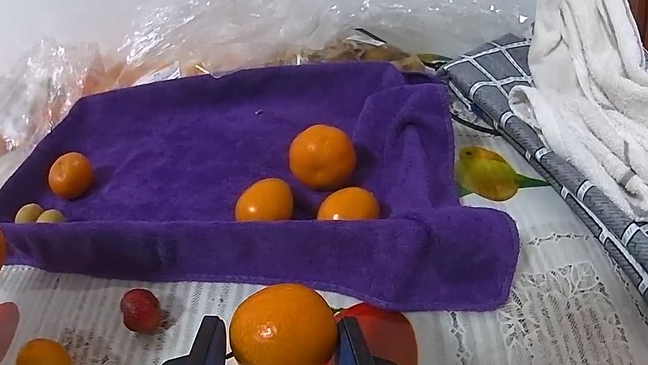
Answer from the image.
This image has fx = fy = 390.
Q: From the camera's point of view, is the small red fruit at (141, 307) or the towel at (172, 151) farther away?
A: towel
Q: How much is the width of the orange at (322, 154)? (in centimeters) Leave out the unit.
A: 4.2
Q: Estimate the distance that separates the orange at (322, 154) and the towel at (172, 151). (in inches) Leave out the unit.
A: 5.8
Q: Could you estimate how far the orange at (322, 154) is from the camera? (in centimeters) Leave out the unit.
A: 23.2
